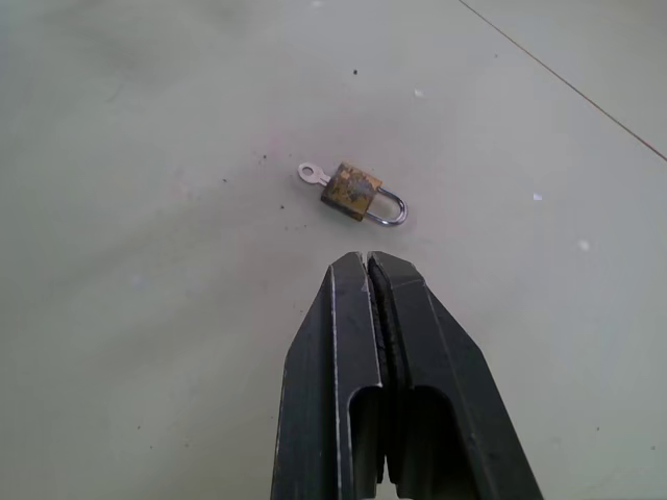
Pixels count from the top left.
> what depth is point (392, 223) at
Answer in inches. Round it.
8 in
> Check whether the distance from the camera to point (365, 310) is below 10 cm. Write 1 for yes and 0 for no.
1
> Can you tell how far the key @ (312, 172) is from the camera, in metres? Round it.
0.21 m
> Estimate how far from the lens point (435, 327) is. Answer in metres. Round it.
0.07 m
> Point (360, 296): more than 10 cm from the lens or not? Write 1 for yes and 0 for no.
0
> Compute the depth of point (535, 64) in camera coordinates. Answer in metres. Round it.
0.28 m
